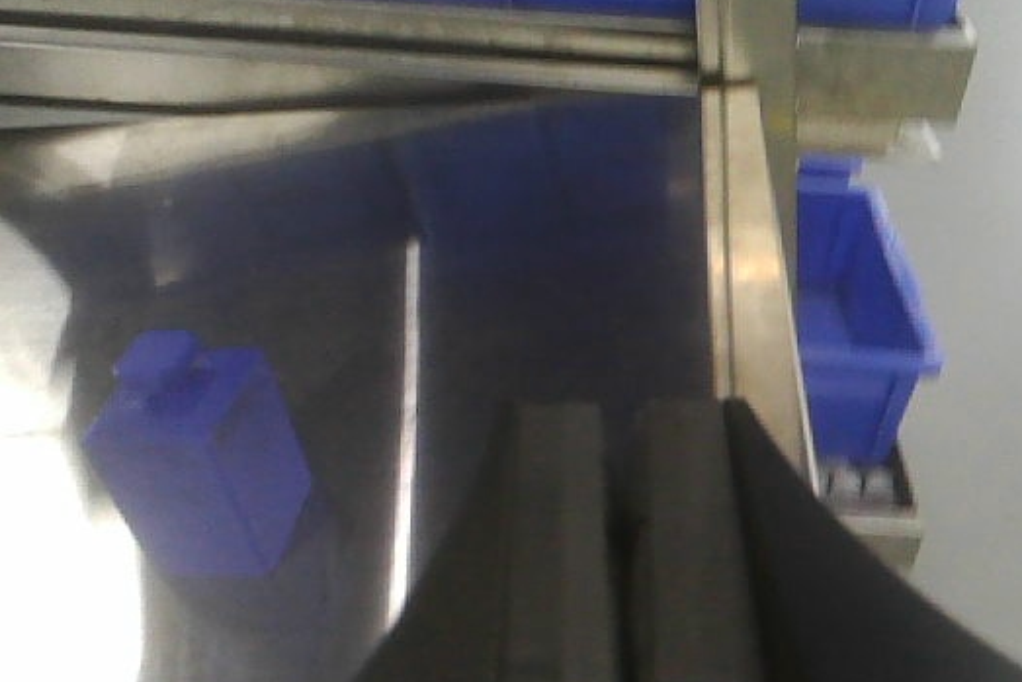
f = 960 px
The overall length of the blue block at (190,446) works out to 92 mm.
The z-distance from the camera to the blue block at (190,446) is 302 mm.
